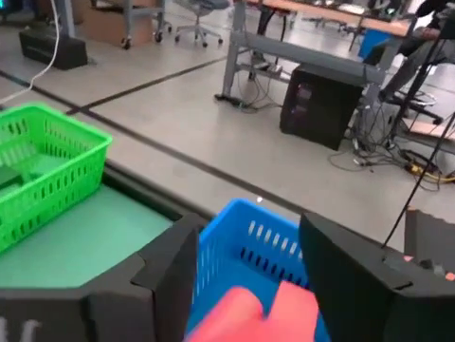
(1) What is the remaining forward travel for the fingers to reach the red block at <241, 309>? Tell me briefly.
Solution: Around 2.0 inches to go.
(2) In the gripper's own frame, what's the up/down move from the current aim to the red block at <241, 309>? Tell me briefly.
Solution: 3.4 inches down in the wrist view.
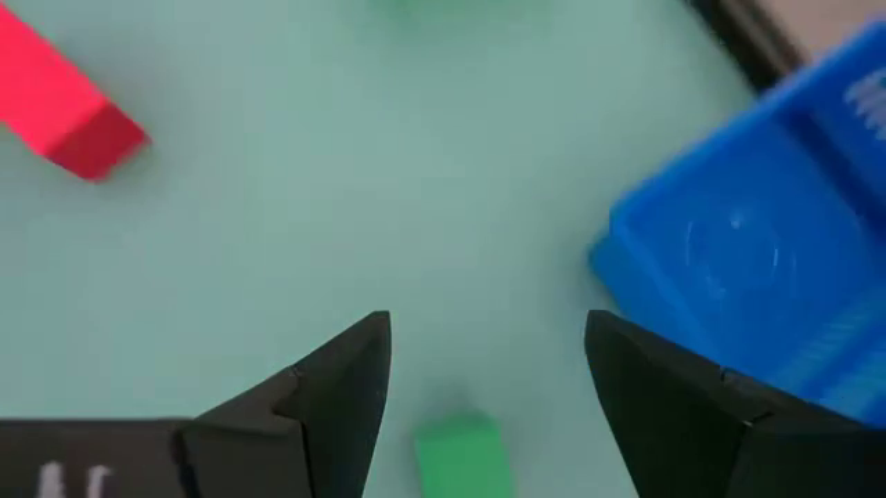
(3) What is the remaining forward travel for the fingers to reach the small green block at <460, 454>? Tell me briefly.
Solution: Around 0.5 inches to go.
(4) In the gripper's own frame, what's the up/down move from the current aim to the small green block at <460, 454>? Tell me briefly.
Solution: 2.0 inches down in the wrist view.
